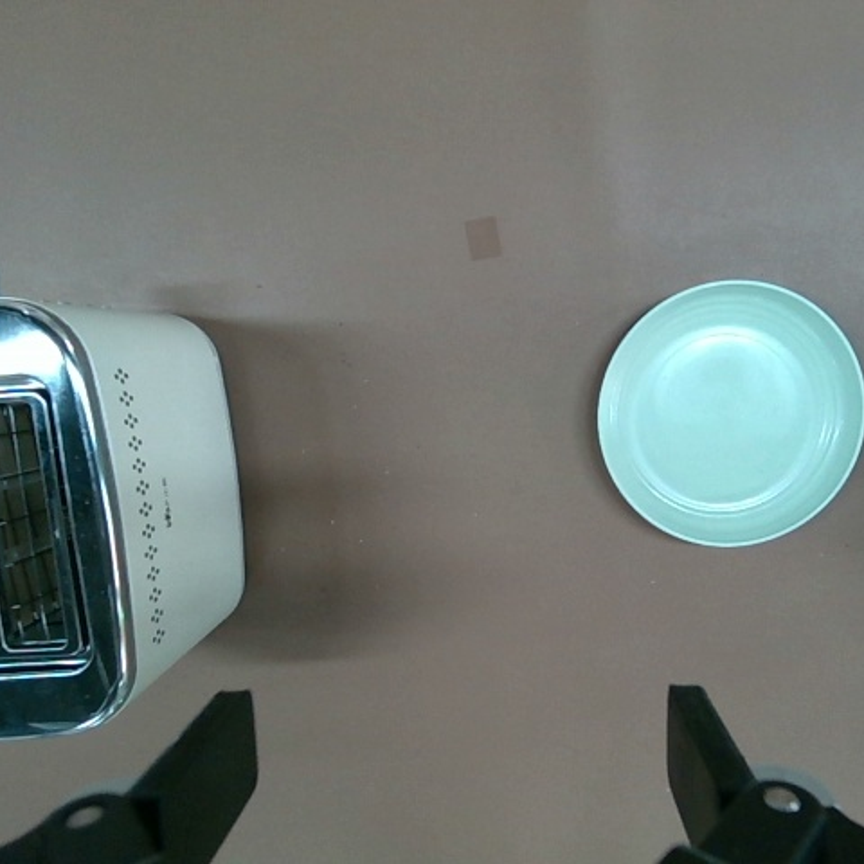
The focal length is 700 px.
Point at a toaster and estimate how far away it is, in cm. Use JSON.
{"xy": [85, 557], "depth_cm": 37.8}
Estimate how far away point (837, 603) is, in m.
0.558
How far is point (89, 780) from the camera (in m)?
0.595
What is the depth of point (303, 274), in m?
0.534
